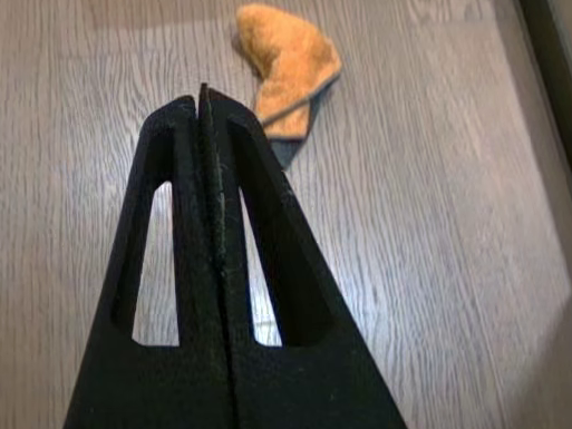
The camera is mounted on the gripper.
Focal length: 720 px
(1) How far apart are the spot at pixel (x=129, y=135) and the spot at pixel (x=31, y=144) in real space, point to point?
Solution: 102 millimeters
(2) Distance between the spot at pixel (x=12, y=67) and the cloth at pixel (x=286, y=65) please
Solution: 284 millimeters
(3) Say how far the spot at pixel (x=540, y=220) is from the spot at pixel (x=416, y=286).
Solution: 150 millimeters
